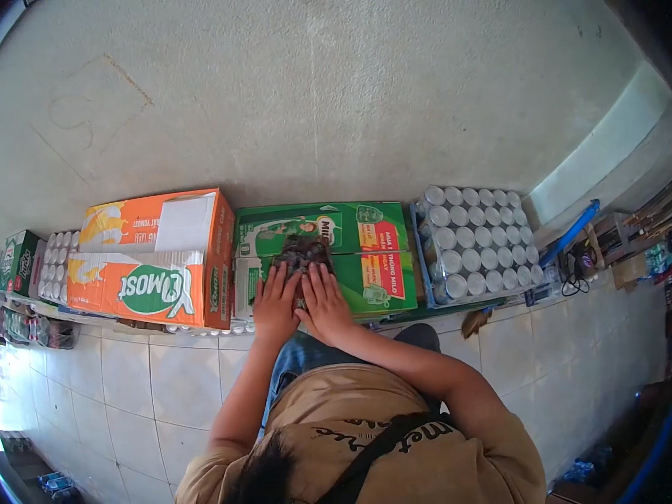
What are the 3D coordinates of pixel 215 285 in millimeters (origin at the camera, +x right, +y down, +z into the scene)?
(-217, 61, 425)

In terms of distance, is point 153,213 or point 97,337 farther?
point 97,337

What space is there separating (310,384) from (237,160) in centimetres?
41.2

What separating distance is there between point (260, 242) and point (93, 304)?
0.417 m

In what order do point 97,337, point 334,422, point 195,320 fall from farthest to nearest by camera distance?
point 97,337 > point 195,320 > point 334,422

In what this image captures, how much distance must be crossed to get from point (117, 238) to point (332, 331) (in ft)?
1.698

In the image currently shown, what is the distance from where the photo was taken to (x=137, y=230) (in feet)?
1.412

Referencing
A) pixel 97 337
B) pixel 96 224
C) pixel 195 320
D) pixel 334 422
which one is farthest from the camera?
pixel 97 337

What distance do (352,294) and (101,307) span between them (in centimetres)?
54.5

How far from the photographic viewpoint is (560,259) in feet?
2.168

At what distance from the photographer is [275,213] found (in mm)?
583

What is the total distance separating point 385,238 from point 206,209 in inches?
15.08

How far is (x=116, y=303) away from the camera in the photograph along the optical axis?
0.362m

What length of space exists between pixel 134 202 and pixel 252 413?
1.636ft

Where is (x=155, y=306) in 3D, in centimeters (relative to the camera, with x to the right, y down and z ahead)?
(-32.3, 9.7, 37.1)

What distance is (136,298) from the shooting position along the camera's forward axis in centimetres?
37.0

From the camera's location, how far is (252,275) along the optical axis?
0.519 m

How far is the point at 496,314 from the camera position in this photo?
3.491 feet

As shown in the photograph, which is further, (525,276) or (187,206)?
(525,276)

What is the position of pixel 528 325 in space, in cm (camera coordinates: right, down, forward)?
(101.9, 37.4, 103.4)

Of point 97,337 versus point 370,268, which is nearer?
point 370,268

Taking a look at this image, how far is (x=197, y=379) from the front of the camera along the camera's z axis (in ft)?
2.988

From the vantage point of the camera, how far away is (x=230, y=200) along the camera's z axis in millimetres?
530
